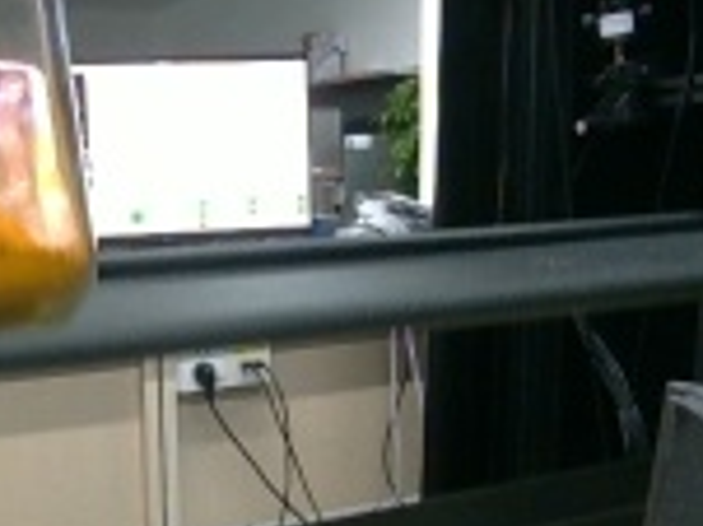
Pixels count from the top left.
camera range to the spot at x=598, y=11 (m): 1.33
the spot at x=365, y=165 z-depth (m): 5.09
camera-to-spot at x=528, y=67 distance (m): 1.33
